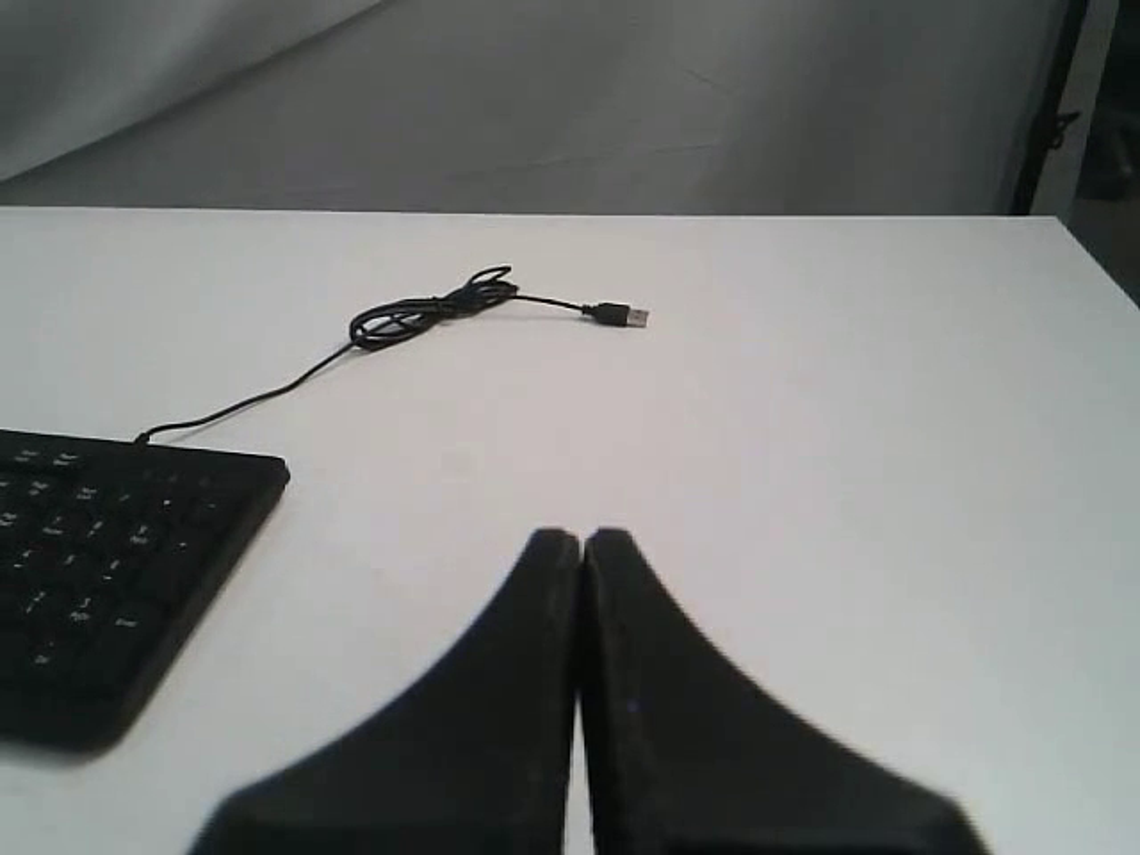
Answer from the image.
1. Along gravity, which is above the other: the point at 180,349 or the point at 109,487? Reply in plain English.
The one that's higher is the point at 109,487.
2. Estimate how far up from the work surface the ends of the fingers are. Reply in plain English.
The fingertips are 15.6 cm off the work surface.
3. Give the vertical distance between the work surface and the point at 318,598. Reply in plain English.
Relative to the work surface, the height of the point at 318,598 is 0.0 cm.
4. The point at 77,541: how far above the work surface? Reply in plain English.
Measured up from the work surface, the point at 77,541 is at 2.2 cm.
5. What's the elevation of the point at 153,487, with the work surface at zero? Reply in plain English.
Relative to the work surface, the height of the point at 153,487 is 2.2 cm.
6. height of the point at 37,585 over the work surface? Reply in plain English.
Measured up from the work surface, the point at 37,585 is at 2.1 cm.
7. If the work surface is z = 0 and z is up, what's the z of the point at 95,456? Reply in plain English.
The point at 95,456 is 2.2 cm above the work surface.
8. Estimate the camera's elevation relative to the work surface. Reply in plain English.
The lens's height over the work surface is 25.1 cm.
